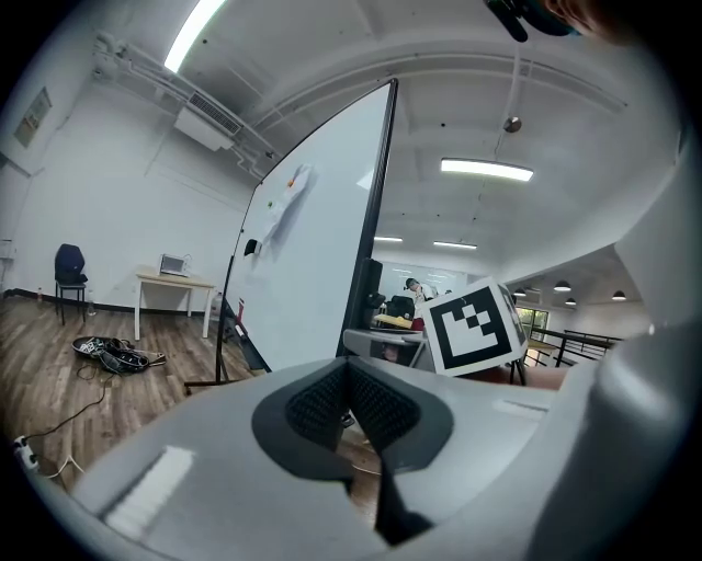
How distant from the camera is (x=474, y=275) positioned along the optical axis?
186.10 inches

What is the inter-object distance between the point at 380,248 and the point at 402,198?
2.33 m

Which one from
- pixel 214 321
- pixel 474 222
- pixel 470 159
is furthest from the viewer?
pixel 474 222

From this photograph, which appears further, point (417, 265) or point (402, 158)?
point (417, 265)

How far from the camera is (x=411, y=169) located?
2798 mm

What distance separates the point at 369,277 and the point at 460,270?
19.655ft

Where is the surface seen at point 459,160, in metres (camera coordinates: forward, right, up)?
(1.457, 1.258, 1.349)

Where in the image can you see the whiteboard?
(312, 251)

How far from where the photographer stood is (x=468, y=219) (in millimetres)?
3890

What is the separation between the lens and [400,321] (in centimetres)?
289.3

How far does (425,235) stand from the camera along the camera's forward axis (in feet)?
18.69

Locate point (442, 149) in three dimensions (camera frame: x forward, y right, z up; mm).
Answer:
(2095, 1526, 2105)

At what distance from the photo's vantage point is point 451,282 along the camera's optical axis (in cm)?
496.5

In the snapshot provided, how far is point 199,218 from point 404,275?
221.86 inches

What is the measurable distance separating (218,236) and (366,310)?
3295mm

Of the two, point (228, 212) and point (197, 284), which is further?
point (228, 212)

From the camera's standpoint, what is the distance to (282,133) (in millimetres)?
2301

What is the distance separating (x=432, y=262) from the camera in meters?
5.32
